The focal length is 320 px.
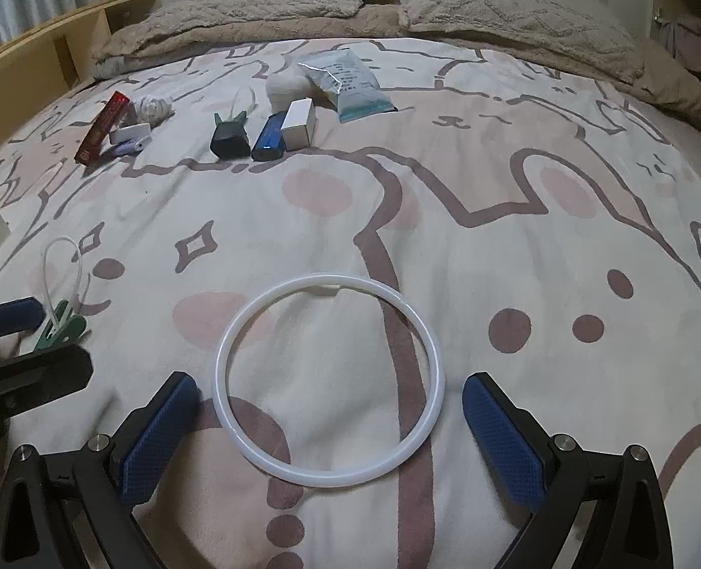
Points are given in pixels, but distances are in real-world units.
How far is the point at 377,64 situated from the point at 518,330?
0.42 metres

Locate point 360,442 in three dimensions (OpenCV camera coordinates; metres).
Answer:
(0.004, 0.050, 0.092)

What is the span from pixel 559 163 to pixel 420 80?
209mm

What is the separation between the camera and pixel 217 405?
96 mm

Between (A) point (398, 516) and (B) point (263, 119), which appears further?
(B) point (263, 119)

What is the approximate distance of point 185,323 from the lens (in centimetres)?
12.0

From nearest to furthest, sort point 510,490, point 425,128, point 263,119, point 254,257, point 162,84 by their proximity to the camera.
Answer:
point 510,490 < point 254,257 < point 425,128 < point 263,119 < point 162,84

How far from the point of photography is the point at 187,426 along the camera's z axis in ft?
0.29

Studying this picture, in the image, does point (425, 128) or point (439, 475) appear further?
point (425, 128)

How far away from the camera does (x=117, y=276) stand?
13.8 cm

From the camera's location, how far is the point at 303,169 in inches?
7.59

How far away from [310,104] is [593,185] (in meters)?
0.24

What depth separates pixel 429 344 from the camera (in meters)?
0.11

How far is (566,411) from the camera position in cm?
9.1

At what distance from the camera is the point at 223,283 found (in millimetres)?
133

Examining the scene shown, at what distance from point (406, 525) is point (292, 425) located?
0.05m

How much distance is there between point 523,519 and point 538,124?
329 mm

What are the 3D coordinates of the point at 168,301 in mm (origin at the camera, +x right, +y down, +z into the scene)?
(-82, 8, 127)

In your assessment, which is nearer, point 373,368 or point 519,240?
point 373,368

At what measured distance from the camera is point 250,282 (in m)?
0.13

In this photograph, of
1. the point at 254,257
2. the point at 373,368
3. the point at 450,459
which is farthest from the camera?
the point at 254,257

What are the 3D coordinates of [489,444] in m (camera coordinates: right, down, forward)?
(0.043, 0.049, 0.082)

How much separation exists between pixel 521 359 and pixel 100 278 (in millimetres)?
212
